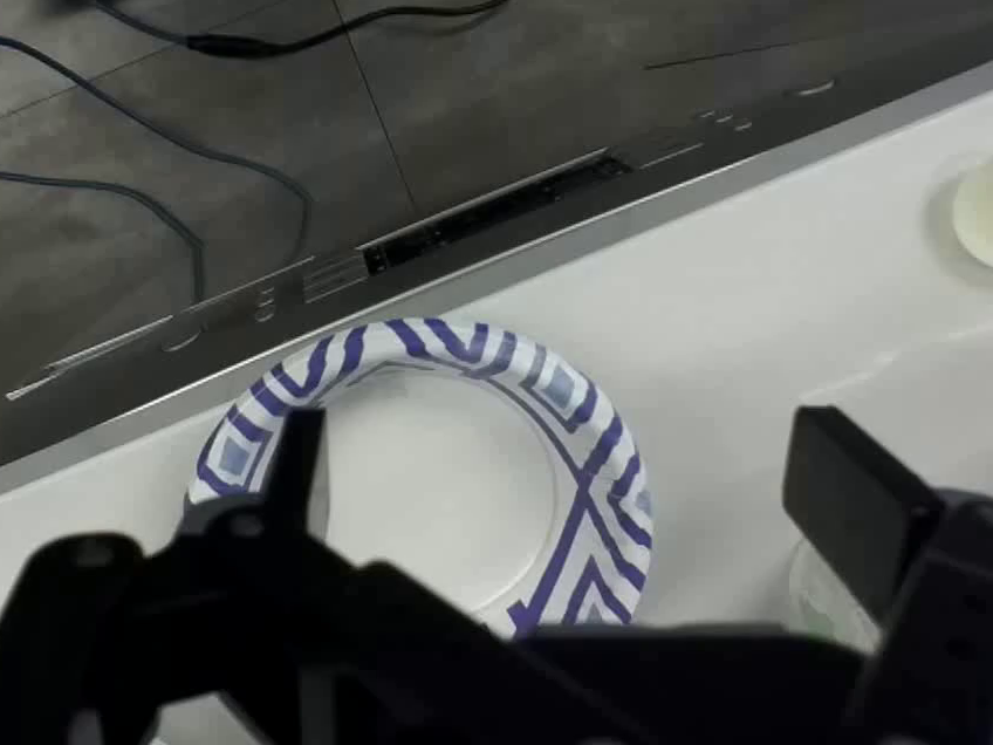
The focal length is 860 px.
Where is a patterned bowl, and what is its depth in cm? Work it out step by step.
Location: (575, 582)
Opposite edges: (263, 378), (651, 545)
Apparent span = sqrt((651 - 263)**2 + (545 - 378)**2) = 422 px
Real span ~ 13.7 cm
Distance = focal length * real span / apparent span = 860 * 13.7 / 422 = 27.9 cm
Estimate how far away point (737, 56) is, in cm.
109.6
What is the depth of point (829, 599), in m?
0.317
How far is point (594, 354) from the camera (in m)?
0.301
